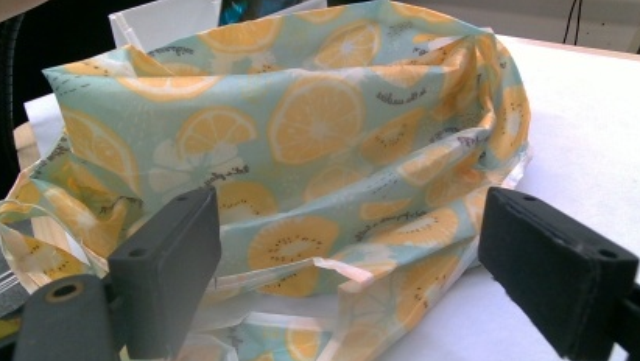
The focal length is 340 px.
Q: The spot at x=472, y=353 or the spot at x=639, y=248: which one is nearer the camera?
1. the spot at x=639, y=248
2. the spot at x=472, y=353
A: 2
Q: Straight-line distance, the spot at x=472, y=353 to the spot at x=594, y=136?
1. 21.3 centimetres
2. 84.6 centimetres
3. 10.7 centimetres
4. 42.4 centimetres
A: 1
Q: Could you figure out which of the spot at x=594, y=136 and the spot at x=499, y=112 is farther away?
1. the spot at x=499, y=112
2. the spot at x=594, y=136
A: 2
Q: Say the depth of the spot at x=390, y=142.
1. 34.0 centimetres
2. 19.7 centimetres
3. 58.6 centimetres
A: 2
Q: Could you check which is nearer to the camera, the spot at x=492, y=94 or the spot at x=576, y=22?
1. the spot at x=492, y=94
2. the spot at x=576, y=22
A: 1
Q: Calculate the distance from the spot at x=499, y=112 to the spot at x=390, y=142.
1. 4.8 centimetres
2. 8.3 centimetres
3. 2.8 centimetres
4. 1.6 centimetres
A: 2
